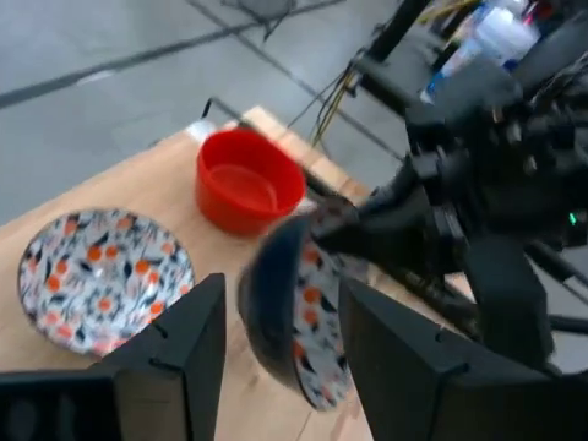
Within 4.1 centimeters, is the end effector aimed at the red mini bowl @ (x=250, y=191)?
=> no
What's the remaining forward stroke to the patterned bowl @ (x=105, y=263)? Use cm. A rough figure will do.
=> 19
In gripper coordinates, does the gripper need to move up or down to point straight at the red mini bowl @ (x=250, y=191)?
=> down
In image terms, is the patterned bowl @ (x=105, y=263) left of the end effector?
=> yes
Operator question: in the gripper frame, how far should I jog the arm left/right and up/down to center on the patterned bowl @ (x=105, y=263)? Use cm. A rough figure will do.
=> left by 13, down by 8
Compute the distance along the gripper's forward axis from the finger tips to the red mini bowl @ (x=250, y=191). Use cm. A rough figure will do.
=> 36
